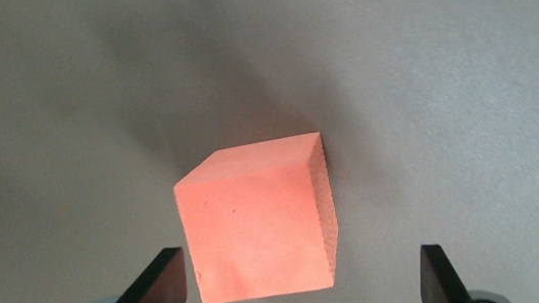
Prompt: Is the orange block seen at 261,233 within a radius of 0.047 m around the gripper fingertips?
Response: yes

